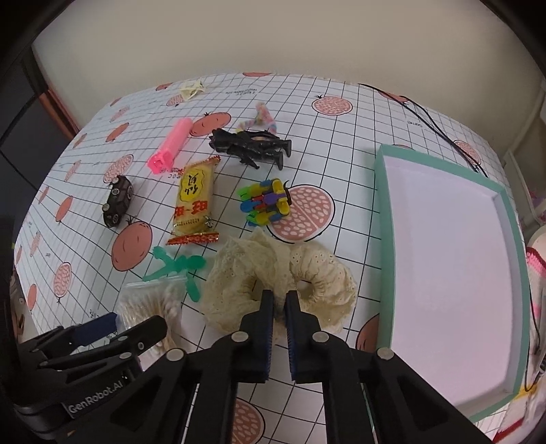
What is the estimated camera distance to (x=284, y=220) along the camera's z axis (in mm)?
201

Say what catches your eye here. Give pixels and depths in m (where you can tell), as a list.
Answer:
- pomegranate tablecloth (341, 136): 0.246 m
- teal box (382, 218): 0.184 m
- cream lace scrunchie (273, 269)

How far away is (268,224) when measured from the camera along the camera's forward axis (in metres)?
0.20

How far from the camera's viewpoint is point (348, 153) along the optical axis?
0.23m

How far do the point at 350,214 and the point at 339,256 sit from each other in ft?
0.15

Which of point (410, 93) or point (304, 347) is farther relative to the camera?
point (410, 93)

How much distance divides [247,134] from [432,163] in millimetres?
231

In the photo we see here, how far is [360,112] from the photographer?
270mm

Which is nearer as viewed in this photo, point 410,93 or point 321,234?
point 321,234

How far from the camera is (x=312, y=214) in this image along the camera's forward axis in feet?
0.66

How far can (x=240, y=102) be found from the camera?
0.999ft

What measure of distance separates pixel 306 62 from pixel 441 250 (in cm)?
44.0

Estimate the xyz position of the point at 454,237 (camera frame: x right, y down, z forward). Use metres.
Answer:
(0.197, -0.004, 0.171)

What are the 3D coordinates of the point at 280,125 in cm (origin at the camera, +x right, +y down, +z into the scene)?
(0.5, -16.2, 26.3)

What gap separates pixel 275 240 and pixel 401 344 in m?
0.14

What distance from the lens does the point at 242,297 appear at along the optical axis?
14.4 cm

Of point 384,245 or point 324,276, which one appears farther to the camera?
point 384,245

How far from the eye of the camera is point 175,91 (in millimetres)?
381
